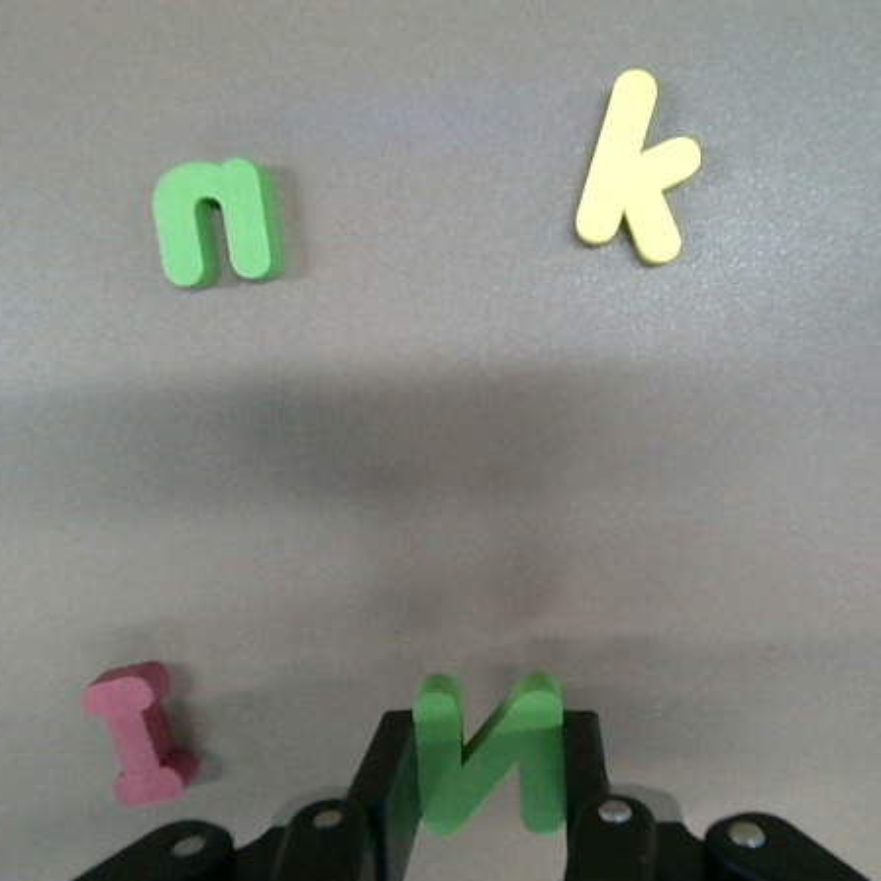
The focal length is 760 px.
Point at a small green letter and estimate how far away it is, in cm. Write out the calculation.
Pixel: (236, 187)
Opposite edges: (157, 229), (278, 215)
Size in the image = √((278 - 157)² + (229 - 215)²) = 122 px
Real size ≈ 2.5 cm
Depth = focal length × real size / size in the image = 760 × 2.5 / 122 = 15.6 cm
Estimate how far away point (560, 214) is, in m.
0.160
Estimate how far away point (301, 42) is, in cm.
15.5
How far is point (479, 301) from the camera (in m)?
0.163
